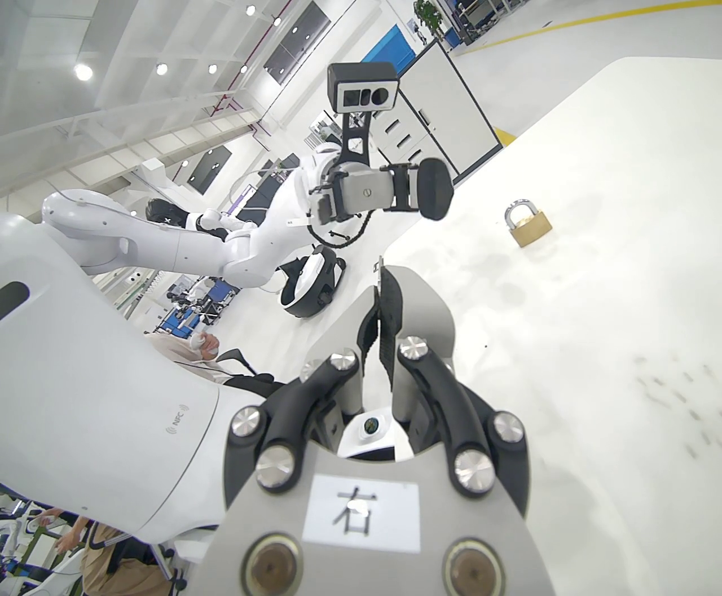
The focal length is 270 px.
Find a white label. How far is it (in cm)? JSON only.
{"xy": [350, 512], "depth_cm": 5.0}
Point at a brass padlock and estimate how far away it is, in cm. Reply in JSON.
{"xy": [530, 228], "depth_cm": 34.5}
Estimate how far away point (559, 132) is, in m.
0.445
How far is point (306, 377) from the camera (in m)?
0.082
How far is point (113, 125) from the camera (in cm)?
367.8
